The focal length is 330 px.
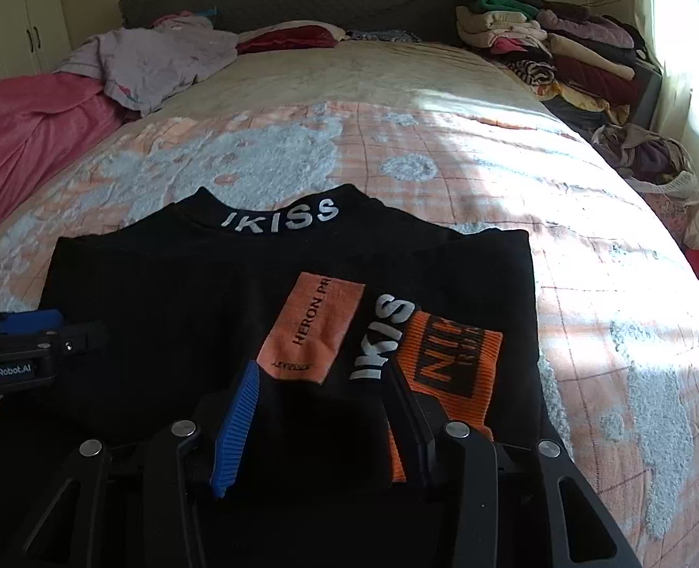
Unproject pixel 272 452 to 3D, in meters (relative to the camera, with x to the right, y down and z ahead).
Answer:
(-0.033, 0.075, 0.127)

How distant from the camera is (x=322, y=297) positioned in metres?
0.187

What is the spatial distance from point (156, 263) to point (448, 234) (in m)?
0.217

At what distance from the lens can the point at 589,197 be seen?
12.40 inches

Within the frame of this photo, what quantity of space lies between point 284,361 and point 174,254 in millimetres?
130

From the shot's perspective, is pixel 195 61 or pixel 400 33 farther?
pixel 400 33

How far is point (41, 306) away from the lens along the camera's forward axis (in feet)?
0.563

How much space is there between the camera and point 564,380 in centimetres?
16.2

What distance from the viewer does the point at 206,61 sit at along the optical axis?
35.13 inches

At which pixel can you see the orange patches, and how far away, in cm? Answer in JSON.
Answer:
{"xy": [316, 327], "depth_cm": 17.4}

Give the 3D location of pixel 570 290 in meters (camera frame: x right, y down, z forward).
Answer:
(0.176, 0.005, 0.213)

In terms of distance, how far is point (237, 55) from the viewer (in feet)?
3.620

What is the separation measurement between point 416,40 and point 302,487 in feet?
5.767

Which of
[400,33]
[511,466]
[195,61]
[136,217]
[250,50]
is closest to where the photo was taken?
[511,466]

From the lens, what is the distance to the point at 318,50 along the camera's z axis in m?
0.994

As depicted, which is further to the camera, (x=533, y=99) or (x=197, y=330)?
(x=533, y=99)

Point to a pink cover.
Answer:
[6,135]

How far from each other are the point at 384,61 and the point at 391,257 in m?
0.859

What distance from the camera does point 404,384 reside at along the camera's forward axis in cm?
10.1
